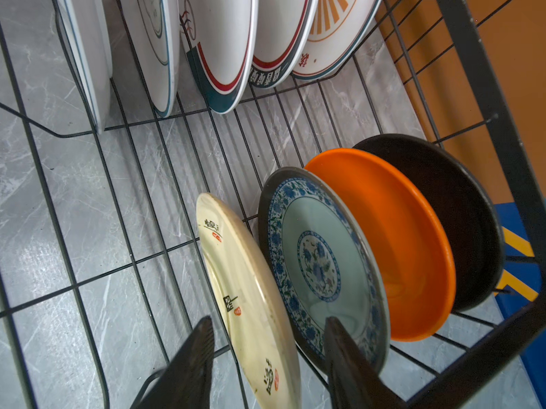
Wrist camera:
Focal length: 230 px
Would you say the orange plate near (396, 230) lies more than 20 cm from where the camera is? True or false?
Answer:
false
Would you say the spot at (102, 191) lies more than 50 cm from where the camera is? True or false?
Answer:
false
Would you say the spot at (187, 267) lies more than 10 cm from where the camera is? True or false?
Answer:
true
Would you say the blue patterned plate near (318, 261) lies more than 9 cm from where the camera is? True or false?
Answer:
true
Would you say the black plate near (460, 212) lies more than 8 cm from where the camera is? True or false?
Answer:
true
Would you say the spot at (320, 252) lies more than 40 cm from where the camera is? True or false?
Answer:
false
